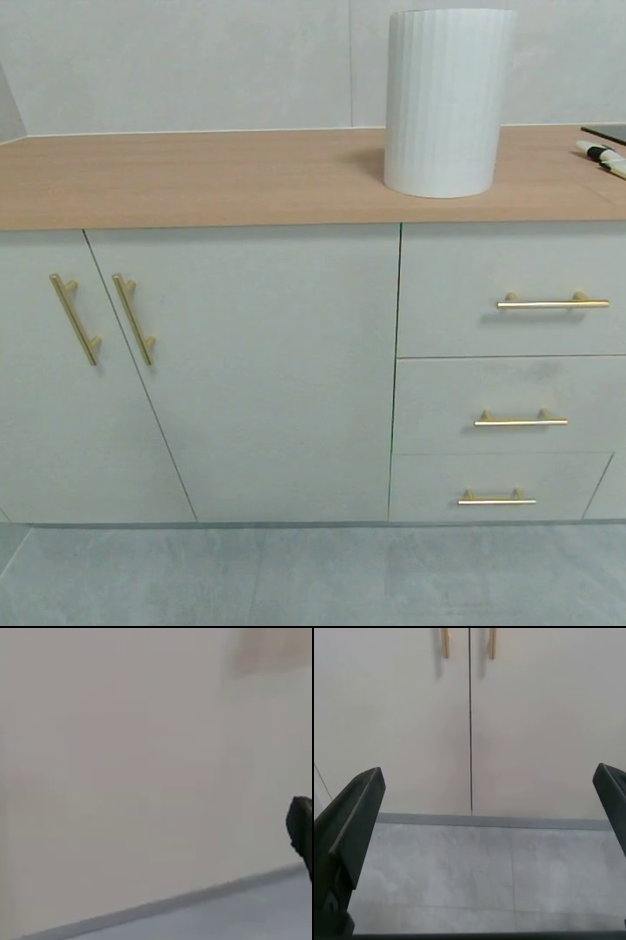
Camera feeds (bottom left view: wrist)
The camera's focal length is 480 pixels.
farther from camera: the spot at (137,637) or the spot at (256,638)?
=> the spot at (256,638)
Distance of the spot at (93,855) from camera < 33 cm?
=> no
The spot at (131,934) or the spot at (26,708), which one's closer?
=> the spot at (26,708)
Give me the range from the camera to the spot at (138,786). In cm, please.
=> 76.7 cm
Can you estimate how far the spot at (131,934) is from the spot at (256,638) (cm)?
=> 60.1 cm
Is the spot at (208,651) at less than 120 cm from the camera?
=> yes
